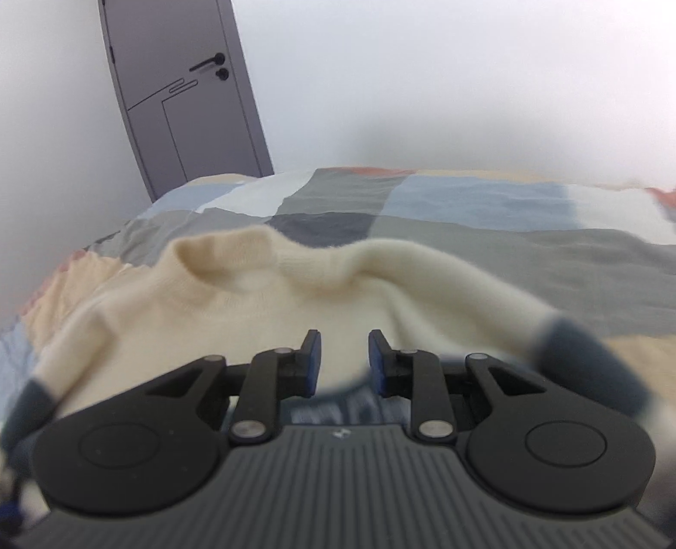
### distance from camera to the point at 258,387? Answer in centimetres. Just the number.
7.5

### What's the distance from my viewpoint to the point at 563,108? Answer in centimetres. Just the number.
70.0

### Could you estimate how far the point at 450,231 is from the camera? Answer in centimetres. Just the number.
33.9

